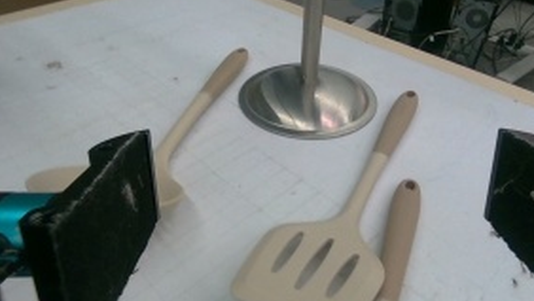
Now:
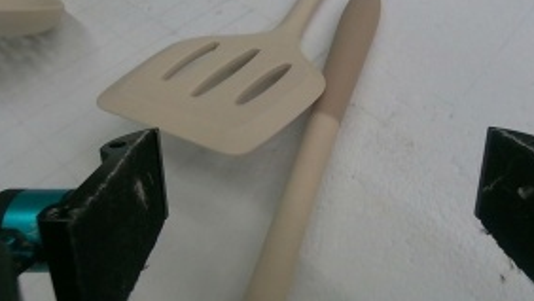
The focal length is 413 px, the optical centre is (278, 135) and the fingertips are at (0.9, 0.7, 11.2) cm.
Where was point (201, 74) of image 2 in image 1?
[297, 267]
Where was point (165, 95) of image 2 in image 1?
[277, 287]
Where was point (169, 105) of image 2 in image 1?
[281, 296]
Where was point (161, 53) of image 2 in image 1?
[265, 244]
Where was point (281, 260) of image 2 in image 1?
out of view
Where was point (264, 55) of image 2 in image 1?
[337, 245]
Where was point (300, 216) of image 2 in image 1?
out of view
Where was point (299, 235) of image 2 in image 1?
out of view
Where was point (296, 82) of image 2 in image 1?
[365, 275]
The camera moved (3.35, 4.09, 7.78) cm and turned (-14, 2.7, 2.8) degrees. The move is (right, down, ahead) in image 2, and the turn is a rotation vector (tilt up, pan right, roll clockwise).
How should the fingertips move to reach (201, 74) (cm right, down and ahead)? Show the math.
In image 1: (297, 267)
Lens distortion: small
Corrected for the turn = (297, 267) rotated by (14, -2.7, -2.8) degrees = (281, 161)
Shift in y = 161 - 74 = 87 px
Pixels from centre = 161 - 135 = 26 px
Depth = (focal length * move down - pixels from centre * move ahead) / shift = (413 * 4.09 - 26 * 7.78) / 87 = (1689.17 - 202.28) / 87 = 1486.89 / 87 = 17.1 cm
Right of the camera = (x - centre x) * depth / focal length = (201 - 278) * 17.1 / 413 = -3.2 cm
Down from the camera = (y - centre y) * depth / focal length = (74 - 135) * 17.1 / 413 = -2.5 cm
From the fingertips = (right, down, depth) - fingertips = (-3.2, -2.5, 17.1) - (0.9, 0.7, 11.2) = (-4.1, -3.2, 5.9) cm
Would closing now pinch that exact spot? no
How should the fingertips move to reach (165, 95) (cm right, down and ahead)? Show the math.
In image 1: (277, 287)
Lens distortion: small
Corrected for the turn = (277, 287) rotated by (14, -2.7, -2.8) degrees = (263, 180)
Shift in x = 263 - 165 = 98 px
Pixels from centre = 263 - 278 = -15 px
Depth = (focal length * move right - pixels from centre * move ahead) / shift = (413 * 3.35 - (-15) * 7.78) / 98 = (1383.55 - (-116.7)) / 98 = 1500.25 / 98 = 15.3 cm
Right of the camera = (x - centre x) * depth / focal length = (165 - 278) * 15.3 / 413 = -4.2 cm
Down from the camera = (y - centre y) * depth / focal length = (95 - 135) * 15.3 / 413 = -1.5 cm
From the fingertips = (right, down, depth) - fingertips = (-4.2, -1.5, 15.3) - (0.9, 0.7, 11.2) = (-5.1, -2.2, 4.1) cm
Would closing now pinch that exact spot? no
